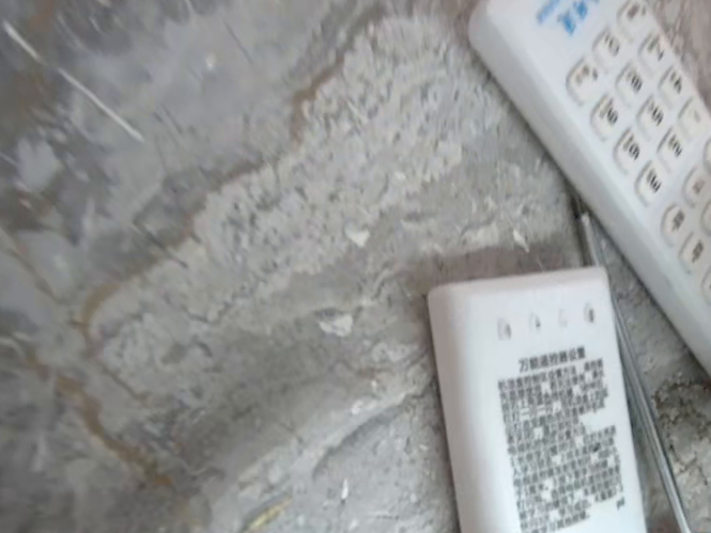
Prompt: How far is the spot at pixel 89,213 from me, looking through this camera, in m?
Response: 0.152 m.

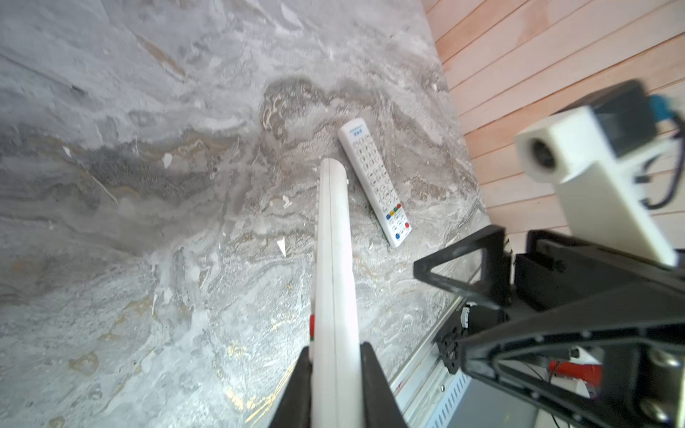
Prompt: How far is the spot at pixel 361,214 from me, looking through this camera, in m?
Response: 0.349 m.

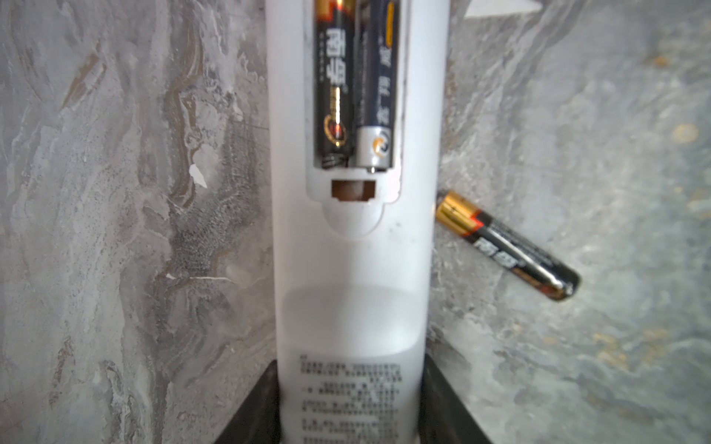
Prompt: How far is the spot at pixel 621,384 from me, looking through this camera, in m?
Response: 0.077 m.

